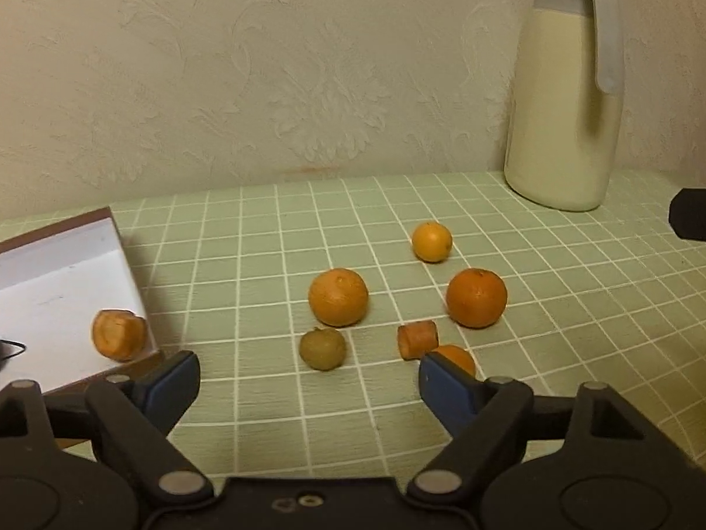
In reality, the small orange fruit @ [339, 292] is 39mm wide.
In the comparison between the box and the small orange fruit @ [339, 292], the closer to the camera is the small orange fruit.
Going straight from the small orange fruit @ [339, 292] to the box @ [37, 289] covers 268mm.
